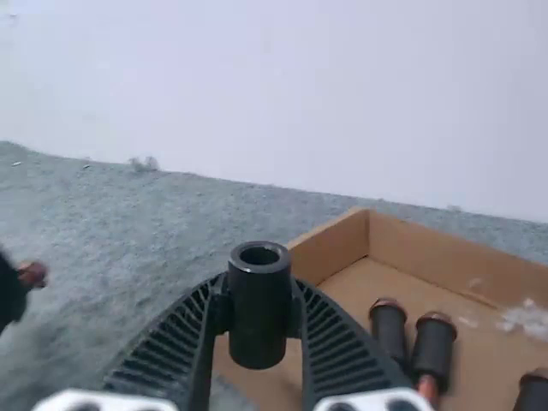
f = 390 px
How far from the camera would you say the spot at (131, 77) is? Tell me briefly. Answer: Looks like 45.8 centimetres.
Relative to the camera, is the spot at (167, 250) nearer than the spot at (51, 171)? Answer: Yes
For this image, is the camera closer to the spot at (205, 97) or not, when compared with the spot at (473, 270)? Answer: No
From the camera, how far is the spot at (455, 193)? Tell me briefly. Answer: Roughly 37.5 centimetres from the viewpoint.
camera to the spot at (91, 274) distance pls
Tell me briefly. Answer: 28.1 centimetres or so.
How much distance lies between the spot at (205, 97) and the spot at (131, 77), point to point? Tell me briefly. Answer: My estimate is 10.2 centimetres.
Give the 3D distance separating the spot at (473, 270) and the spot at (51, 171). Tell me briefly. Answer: They're about 49.7 centimetres apart.
